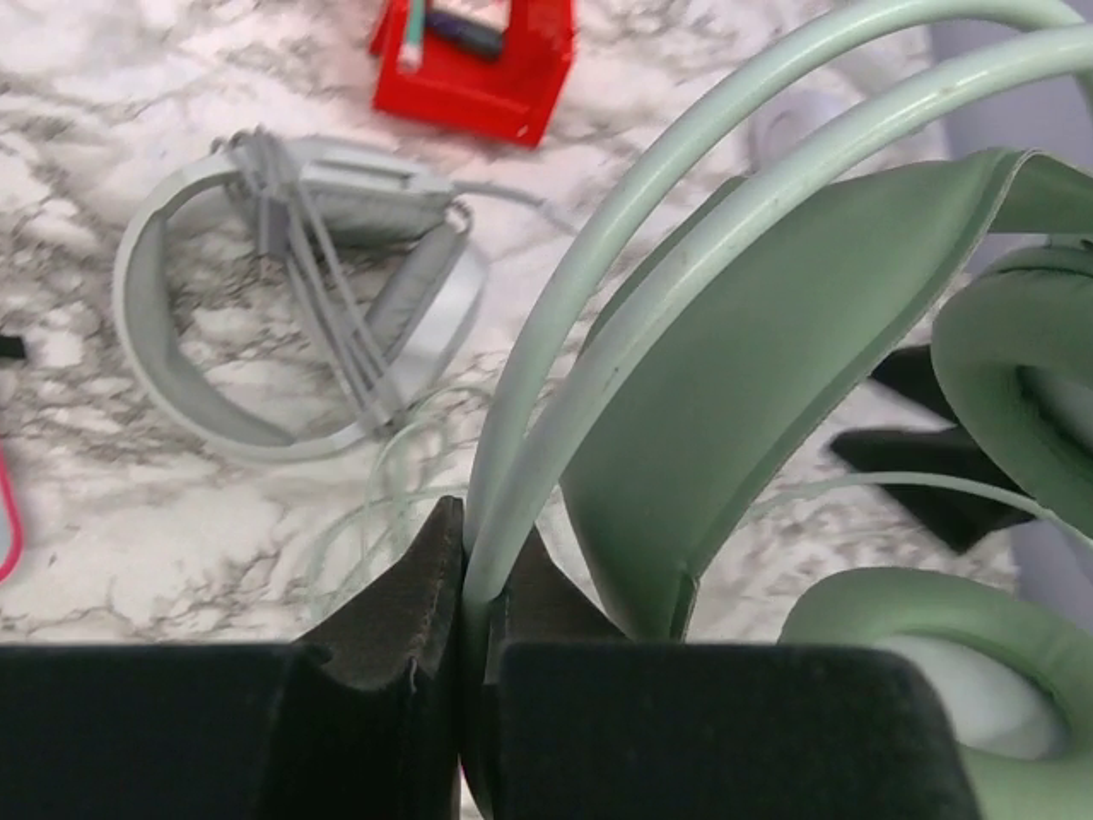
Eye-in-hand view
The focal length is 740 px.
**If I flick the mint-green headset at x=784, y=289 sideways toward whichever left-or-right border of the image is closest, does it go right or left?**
right

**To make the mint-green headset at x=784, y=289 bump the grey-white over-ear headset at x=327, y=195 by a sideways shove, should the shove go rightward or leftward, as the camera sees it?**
leftward

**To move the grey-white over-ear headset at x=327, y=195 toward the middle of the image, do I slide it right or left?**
right

